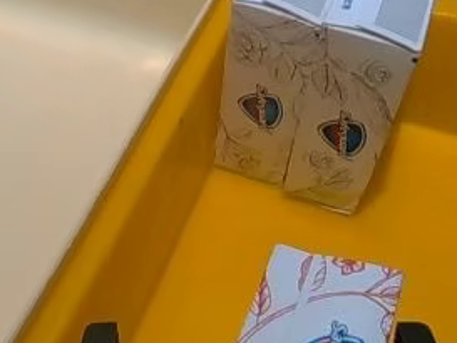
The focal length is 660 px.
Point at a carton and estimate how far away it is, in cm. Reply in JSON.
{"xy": [379, 7], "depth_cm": 23.2}
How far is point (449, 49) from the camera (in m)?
0.298
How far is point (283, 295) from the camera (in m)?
0.167
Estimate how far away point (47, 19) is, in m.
0.384
